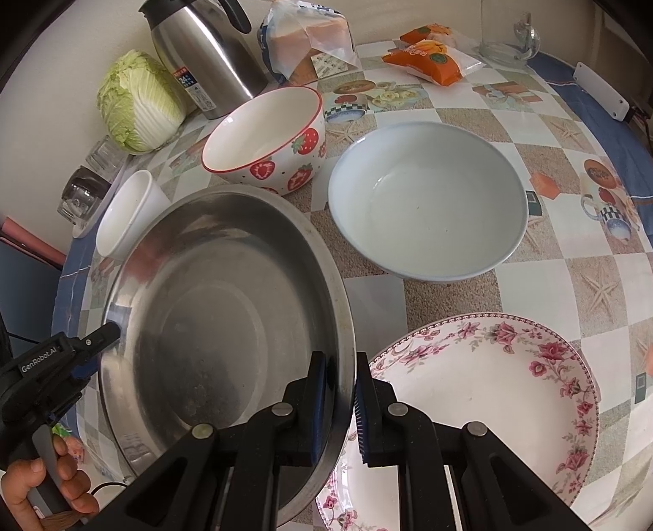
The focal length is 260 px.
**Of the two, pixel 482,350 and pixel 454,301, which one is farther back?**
Pixel 454,301

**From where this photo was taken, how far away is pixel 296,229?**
13.3 cm

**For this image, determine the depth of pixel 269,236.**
16.3 cm

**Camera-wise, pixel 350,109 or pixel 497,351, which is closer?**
Pixel 497,351

